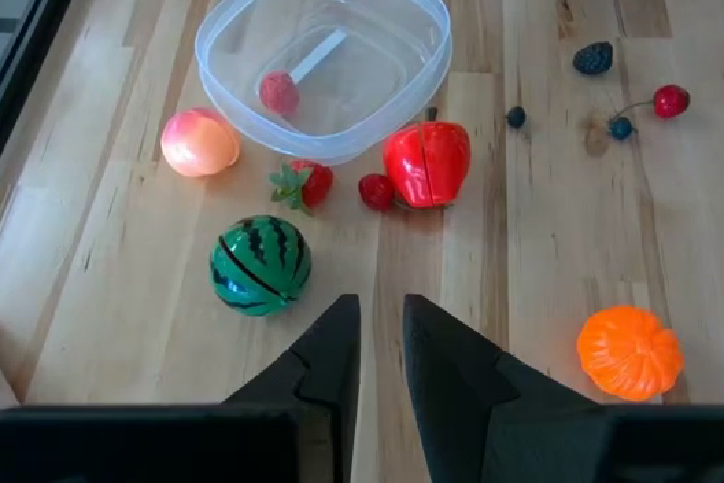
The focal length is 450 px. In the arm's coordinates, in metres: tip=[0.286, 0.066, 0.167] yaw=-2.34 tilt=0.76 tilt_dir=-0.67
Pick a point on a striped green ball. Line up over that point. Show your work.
Striped green ball: pixel (261, 264)
Spot straight below the gripper: (395, 386)
Error right in the image ~ -0.072 m
Error up in the image ~ 0.061 m
Image right, in the arm's axes = (cos(yaw), sin(yaw)) = (cos(-2.34), sin(-2.34)) = (-0.696, -0.718)
Image up, in the arm's axes = (-sin(yaw), cos(yaw)) = (0.718, -0.696)
Move = error right * image right + error up * image up = -0.072 * (-0.696, -0.718) + 0.061 * (0.718, -0.696) = (0.094, 0.009) m
New position = tip + move = (0.286, 0.066) + (0.094, 0.009) = (0.380, 0.075) m
Length of the move = sqrt(0.094**2 + 0.009**2) = 0.094 m
Lined up already (within 0.02 m)? 0.094 >= 0.02, so no
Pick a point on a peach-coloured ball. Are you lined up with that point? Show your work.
Peach-coloured ball: pixel (199, 142)
Spot straight below the gripper: (395, 386)
Error right in the image ~ -0.128 m
Error up in the image ~ 0.160 m
Image right, in the arm's axes = (cos(yaw), sin(yaw)) = (cos(-2.34), sin(-2.34)) = (-0.696, -0.718)
Image up, in the arm's axes = (-sin(yaw), cos(yaw)) = (0.718, -0.696)
Move = error right * image right + error up * image up = -0.128 * (-0.696, -0.718) + 0.160 * (0.718, -0.696) = (0.204, -0.019) m
New position = tip + move = (0.286, 0.066) + (0.204, -0.019) = (0.490, 0.047) m
Length of the move = sqrt(0.204**2 + (-0.019)**2) = 0.205 m
Lined up (within 0.02 m)? 0.205 >= 0.02, so no
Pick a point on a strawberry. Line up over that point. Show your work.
Strawberry: pixel (305, 184)
Spot straight below the gripper: (395, 386)
Error right in the image ~ -0.056 m
Error up in the image ~ 0.130 m
Image right, in the arm's axes = (cos(yaw), sin(yaw)) = (cos(-2.34), sin(-2.34)) = (-0.696, -0.718)
Image up, in the arm's axes = (-sin(yaw), cos(yaw)) = (0.718, -0.696)
Move = error right * image right + error up * image up = -0.056 * (-0.696, -0.718) + 0.130 * (0.718, -0.696) = (0.132, -0.050) m
New position = tip + move = (0.286, 0.066) + (0.132, -0.050) = (0.418, 0.016) m
Length of the move = sqrt(0.132**2 + (-0.050)**2) = 0.141 m
Lined up already (within 0.02 m)? 0.141 >= 0.02, so no
